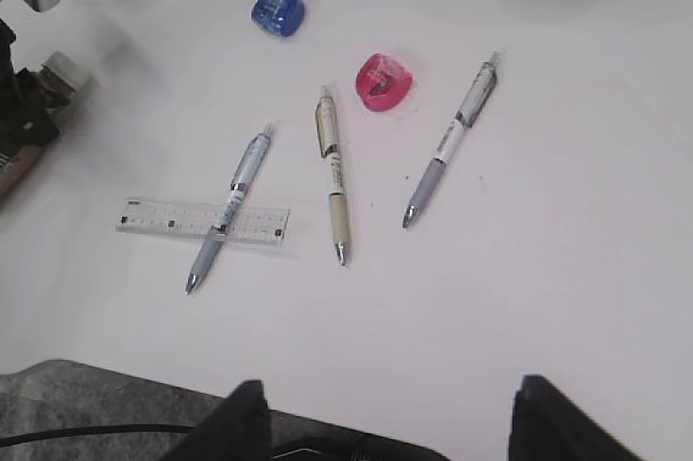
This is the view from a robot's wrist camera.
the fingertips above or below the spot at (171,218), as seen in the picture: Below.
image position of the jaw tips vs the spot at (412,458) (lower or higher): Higher.
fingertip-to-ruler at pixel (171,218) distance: 41.3 cm.
